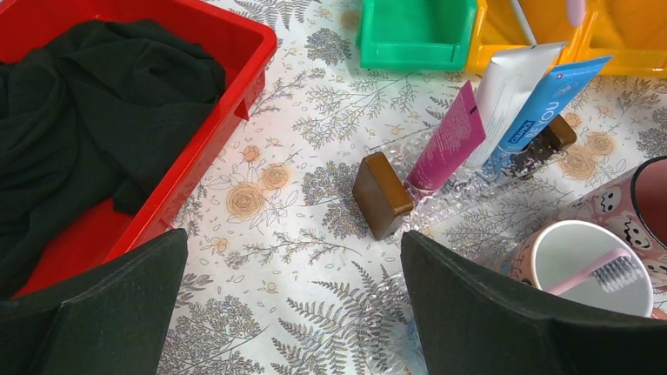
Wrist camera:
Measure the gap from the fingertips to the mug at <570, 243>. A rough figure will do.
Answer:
0.25m
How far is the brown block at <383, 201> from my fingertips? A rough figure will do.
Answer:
0.18m
